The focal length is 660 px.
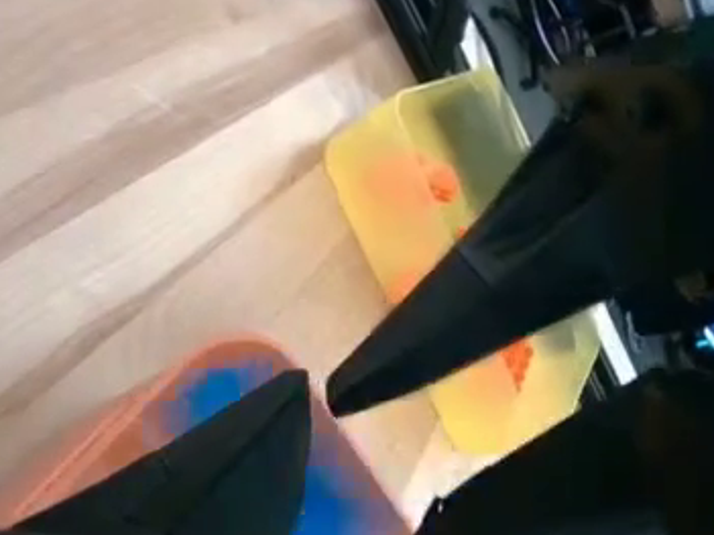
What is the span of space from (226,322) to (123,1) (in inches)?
6.49

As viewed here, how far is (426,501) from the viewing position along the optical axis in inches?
15.99

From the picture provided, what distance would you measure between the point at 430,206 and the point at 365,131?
5.9 centimetres

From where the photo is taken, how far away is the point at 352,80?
475 millimetres

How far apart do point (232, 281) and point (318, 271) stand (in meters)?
0.066

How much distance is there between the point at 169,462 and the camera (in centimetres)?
7.3

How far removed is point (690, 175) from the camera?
0.311 ft

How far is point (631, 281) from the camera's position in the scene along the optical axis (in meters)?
0.104

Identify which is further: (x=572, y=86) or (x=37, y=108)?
(x=37, y=108)

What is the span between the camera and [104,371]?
26.9 cm

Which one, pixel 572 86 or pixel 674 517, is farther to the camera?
pixel 572 86

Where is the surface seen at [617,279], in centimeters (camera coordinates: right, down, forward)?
(4.2, 0.2, 10.5)

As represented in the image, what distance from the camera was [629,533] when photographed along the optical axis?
0.119m

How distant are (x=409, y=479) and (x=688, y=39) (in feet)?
1.133

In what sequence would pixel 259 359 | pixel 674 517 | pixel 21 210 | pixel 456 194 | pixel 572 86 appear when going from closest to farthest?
pixel 674 517 → pixel 572 86 → pixel 259 359 → pixel 21 210 → pixel 456 194

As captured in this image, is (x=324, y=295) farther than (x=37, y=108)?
Yes

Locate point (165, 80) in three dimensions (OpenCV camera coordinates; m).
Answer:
(-0.094, -0.093, 0.337)

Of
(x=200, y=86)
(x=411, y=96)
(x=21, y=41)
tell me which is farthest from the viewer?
(x=411, y=96)

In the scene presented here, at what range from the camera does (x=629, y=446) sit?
0.414 ft

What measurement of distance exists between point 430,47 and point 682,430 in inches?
19.21

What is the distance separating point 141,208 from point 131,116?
0.045 metres

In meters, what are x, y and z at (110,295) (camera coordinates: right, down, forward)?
(-0.101, 0.012, 0.281)

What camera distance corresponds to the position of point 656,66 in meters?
0.092
